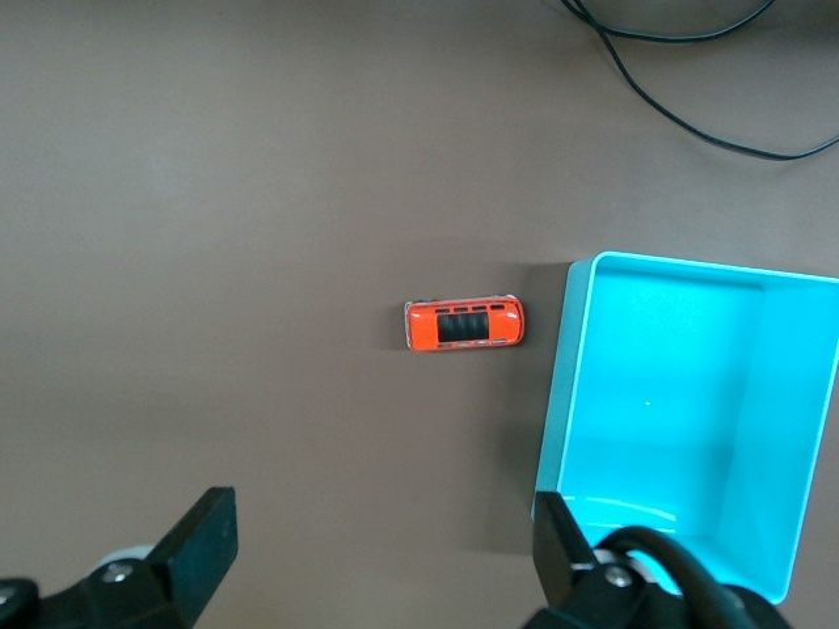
If I pad the canvas so the blue box near 682,393 ends up centred, which side needs no padding, right or left?
1: right 2: left
Answer: 2: left
To find the blue box near 682,393 in a copy of this photo rotated 180 degrees, should you look on the right or left?
1: right 2: left
Answer: 2: left
